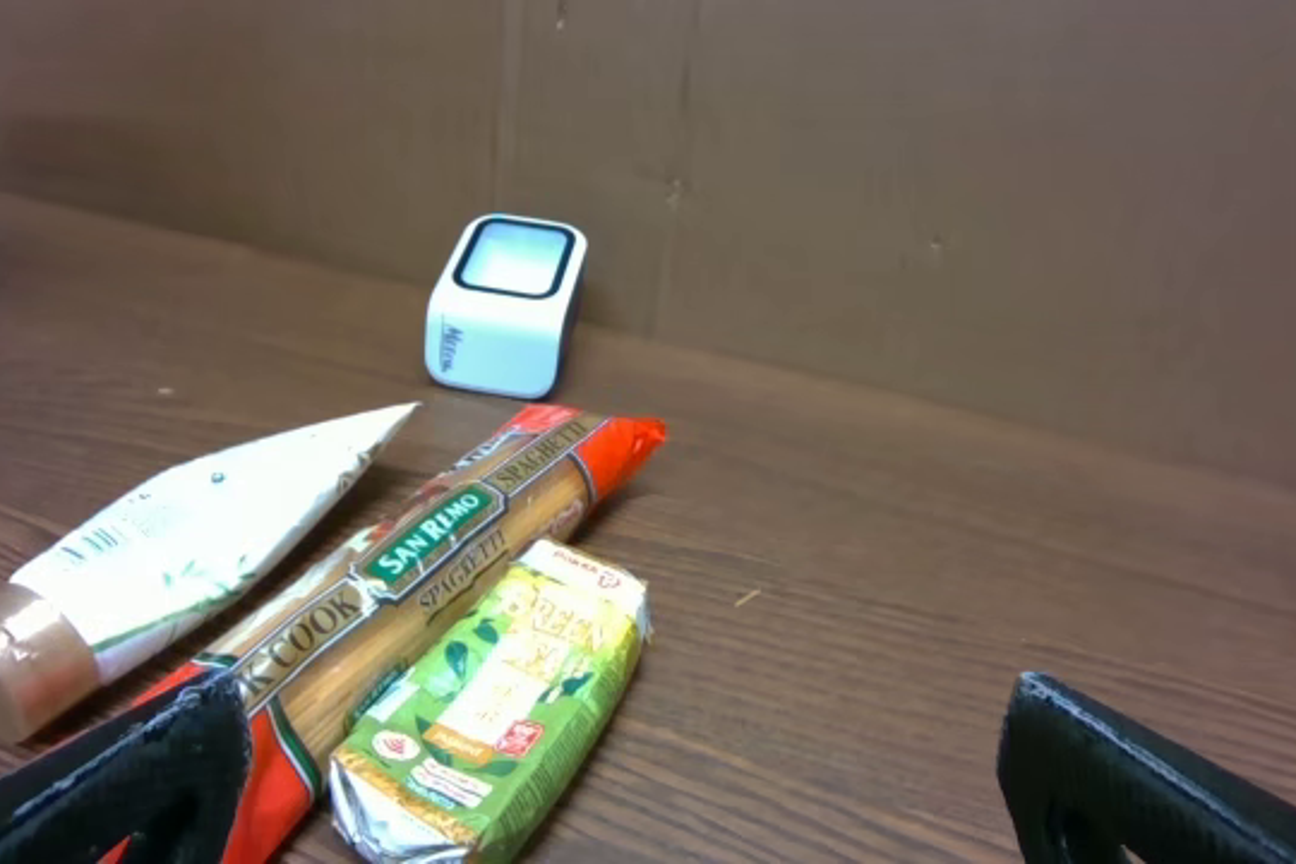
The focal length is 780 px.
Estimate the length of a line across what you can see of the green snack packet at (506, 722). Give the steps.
True size ≈ 6.7 cm
Endpoints: (420, 659), (575, 772)
Size in the image = √((575 - 420)² + (772 - 659)²) = 192 px
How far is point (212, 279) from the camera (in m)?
0.64
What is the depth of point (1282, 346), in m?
0.50
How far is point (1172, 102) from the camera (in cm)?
47.0
